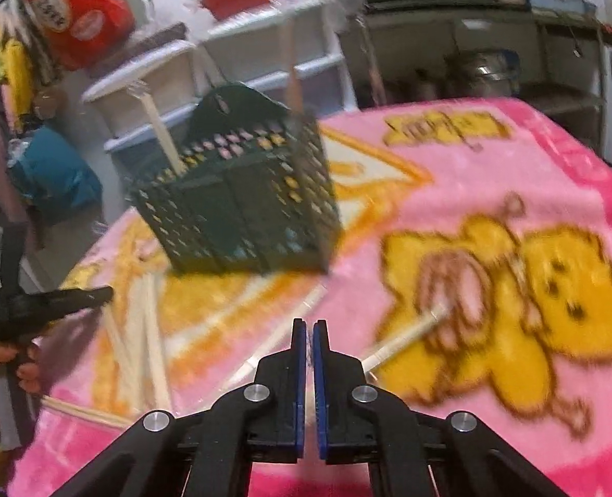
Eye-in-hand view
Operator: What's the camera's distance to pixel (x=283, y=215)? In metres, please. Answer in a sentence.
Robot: In camera coordinates, pixel (x=283, y=215) has a depth of 0.240 m.
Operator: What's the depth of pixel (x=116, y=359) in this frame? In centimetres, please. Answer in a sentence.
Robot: From the viewpoint of this photo, pixel (x=116, y=359) is 24.6 cm away.
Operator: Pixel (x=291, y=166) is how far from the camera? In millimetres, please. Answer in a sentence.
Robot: Seen from the camera, pixel (x=291, y=166) lies at a depth of 211 mm.
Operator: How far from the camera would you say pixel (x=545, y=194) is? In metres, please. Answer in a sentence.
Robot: In camera coordinates, pixel (x=545, y=194) has a depth of 0.240 m.
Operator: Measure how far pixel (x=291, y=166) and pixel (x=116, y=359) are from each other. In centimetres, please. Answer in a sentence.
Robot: Measured point to point, pixel (x=291, y=166) and pixel (x=116, y=359) are 23.1 cm apart.
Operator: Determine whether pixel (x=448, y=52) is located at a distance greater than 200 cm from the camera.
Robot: Nope.
